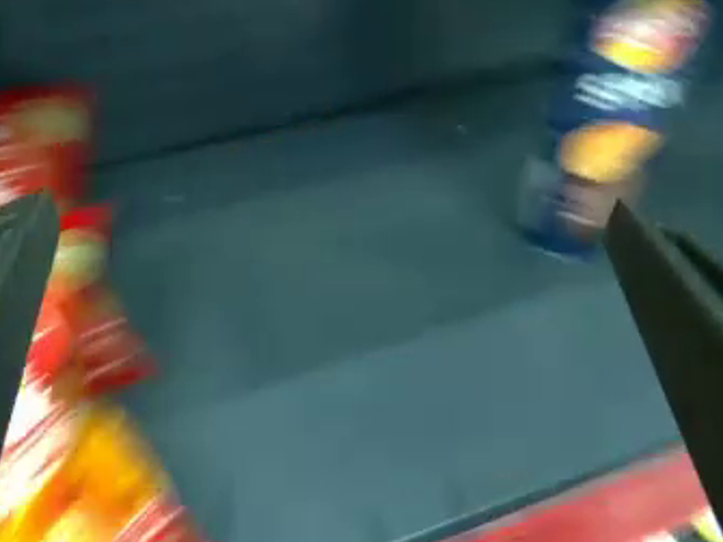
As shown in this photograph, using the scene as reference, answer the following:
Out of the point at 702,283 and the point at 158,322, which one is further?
the point at 158,322

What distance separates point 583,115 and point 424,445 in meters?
0.21

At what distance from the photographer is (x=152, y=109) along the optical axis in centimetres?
45.8

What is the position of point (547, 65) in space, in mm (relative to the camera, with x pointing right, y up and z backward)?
(154, 173, -613)

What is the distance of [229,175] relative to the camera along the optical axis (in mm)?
514

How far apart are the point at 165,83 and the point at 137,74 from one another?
20 millimetres

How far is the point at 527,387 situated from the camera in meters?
0.41

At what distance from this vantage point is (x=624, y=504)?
37.2 cm

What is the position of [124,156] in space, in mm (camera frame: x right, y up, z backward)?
(-163, 78, -468)

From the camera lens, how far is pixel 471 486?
0.36m

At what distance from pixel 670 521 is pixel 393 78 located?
1.132 feet

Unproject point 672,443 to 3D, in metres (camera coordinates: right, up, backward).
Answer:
(0.158, -0.089, -0.388)

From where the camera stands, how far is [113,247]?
47.2 centimetres

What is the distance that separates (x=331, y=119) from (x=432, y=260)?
137 millimetres

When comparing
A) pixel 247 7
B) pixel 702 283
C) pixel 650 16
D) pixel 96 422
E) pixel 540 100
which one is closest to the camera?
pixel 702 283

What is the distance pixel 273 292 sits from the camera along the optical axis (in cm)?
45.3

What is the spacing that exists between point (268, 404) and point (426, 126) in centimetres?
28.6

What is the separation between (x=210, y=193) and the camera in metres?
0.51

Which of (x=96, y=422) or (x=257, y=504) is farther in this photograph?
(x=257, y=504)

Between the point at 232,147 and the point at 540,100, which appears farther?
the point at 540,100

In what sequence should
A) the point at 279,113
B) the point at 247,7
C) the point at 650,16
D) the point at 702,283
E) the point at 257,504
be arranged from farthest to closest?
the point at 279,113 → the point at 247,7 → the point at 650,16 → the point at 257,504 → the point at 702,283

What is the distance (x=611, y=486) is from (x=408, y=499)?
0.10m

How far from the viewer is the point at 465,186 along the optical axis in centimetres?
55.3
